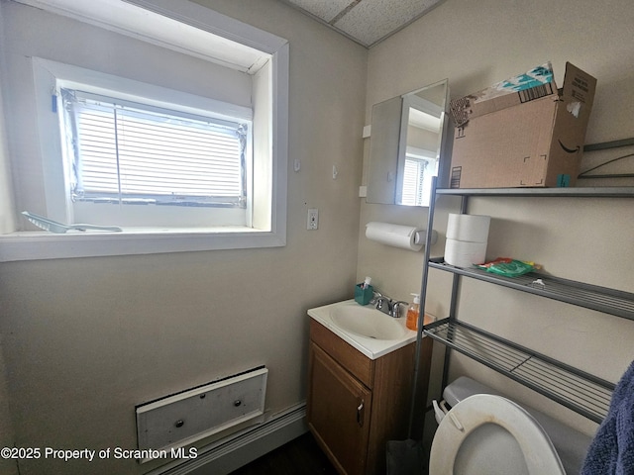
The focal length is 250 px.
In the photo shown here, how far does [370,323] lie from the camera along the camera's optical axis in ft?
4.56

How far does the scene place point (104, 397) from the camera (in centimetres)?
100

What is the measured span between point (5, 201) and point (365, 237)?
5.23 feet

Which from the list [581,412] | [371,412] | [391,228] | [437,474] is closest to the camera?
[581,412]

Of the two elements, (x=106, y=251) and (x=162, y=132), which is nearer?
(x=106, y=251)

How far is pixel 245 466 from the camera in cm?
131

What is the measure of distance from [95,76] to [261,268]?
1057 millimetres

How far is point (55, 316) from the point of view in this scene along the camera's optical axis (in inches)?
35.1

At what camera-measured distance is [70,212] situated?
103 cm

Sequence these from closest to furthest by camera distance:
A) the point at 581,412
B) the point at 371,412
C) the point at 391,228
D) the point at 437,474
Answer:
the point at 581,412 < the point at 437,474 < the point at 371,412 < the point at 391,228

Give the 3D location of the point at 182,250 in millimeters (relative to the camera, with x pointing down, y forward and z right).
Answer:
(58, 1073, -587)

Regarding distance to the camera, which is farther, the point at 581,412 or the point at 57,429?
the point at 57,429

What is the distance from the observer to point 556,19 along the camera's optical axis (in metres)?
0.83

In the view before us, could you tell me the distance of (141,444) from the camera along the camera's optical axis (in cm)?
105

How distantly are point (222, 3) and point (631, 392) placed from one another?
1.71 metres

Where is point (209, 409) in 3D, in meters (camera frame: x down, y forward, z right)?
(0.83, 1.18, -0.52)

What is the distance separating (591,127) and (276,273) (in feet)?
4.39

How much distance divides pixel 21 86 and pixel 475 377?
213 centimetres

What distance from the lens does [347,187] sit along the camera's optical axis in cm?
153

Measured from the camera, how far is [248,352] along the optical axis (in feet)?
4.24

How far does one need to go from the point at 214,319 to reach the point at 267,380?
494 mm

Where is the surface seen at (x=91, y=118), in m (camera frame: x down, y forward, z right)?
(-0.51, 1.05, -0.96)

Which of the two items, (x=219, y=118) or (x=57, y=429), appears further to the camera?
(x=219, y=118)
